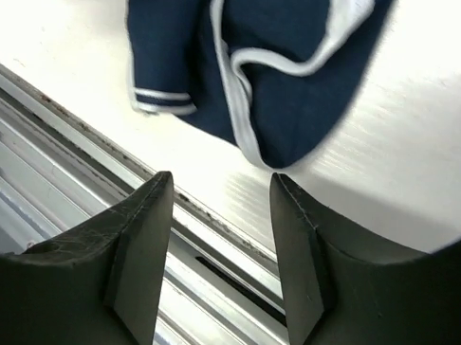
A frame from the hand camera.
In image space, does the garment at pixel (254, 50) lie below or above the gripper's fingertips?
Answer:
The garment at pixel (254, 50) appears above the gripper's fingertips in the photo.
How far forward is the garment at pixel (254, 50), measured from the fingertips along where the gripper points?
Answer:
Approx. 4.9cm.
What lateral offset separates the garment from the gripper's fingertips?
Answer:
Probably 1.7cm right.
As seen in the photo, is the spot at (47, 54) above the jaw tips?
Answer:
Yes.
